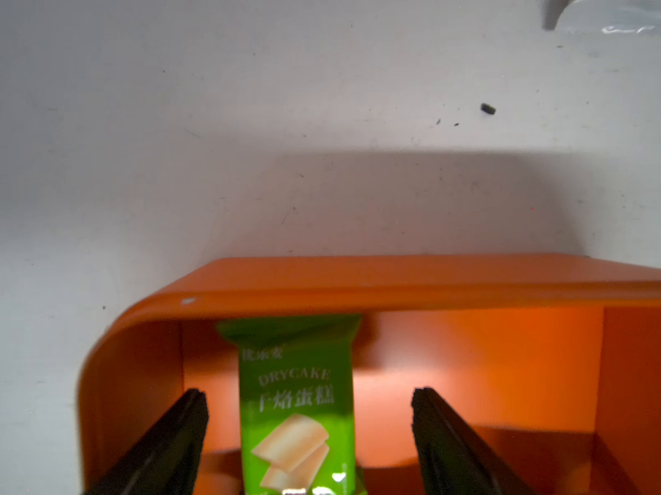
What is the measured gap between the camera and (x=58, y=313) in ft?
0.364

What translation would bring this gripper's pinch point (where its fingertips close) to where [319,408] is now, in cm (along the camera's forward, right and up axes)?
(0.6, 0.2, -0.6)

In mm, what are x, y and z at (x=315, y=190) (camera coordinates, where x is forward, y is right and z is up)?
(114, -7, 22)

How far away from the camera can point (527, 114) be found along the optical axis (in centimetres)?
11.8

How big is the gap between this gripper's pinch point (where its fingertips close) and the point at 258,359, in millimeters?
23

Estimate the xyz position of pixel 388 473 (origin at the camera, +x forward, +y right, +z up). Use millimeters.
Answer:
(131, 26, -97)

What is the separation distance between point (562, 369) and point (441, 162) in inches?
4.07

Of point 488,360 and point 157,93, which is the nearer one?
point 157,93

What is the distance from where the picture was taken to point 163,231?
11.1 centimetres

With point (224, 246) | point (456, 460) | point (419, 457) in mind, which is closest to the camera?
point (456, 460)

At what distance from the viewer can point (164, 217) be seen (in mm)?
111

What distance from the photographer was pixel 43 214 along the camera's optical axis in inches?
4.18

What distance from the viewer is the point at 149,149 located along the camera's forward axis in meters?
0.107

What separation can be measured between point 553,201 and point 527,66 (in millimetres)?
52

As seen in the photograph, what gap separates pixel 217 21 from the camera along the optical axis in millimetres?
104

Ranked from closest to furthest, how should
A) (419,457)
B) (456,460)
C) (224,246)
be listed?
(456,460)
(419,457)
(224,246)

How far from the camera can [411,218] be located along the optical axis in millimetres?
119

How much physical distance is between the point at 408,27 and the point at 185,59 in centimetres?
8.9

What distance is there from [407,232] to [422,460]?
75mm

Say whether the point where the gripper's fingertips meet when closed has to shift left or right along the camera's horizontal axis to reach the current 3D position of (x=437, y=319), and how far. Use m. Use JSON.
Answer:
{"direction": "right", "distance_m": 0.053}

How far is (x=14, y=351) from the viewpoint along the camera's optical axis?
0.111 meters

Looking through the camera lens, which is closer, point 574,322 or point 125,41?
point 125,41

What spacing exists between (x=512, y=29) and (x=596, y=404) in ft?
0.515

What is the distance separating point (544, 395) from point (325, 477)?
104 millimetres

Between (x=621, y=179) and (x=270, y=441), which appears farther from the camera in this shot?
(x=621, y=179)

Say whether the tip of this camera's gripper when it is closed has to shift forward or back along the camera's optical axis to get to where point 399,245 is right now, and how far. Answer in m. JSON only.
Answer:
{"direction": "forward", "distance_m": 0.025}

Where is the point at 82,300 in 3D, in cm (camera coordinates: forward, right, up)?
(11.1, -10.6, -2.1)
